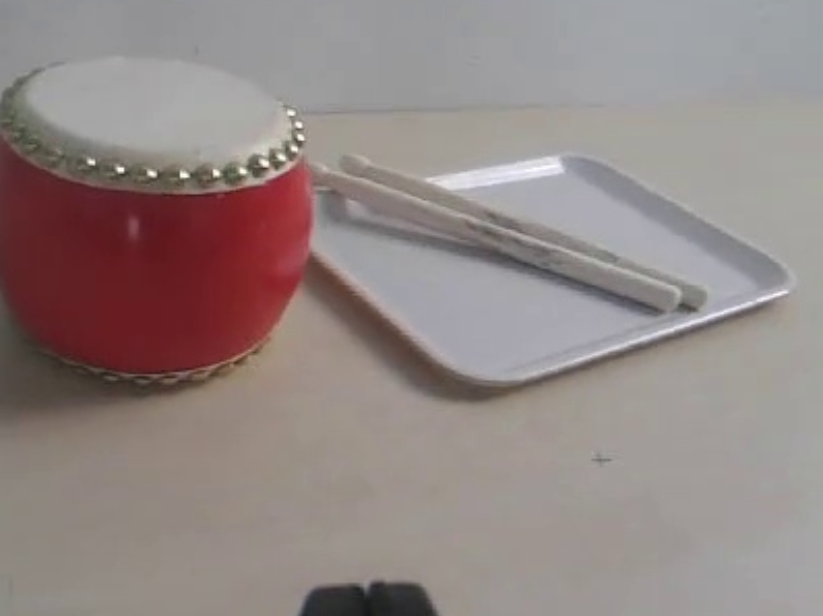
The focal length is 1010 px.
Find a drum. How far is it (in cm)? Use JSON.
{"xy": [141, 238], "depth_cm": 37.8}
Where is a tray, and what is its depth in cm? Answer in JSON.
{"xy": [491, 319], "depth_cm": 51.4}
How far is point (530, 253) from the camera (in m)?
0.560
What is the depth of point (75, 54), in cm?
62.8
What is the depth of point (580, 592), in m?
0.372
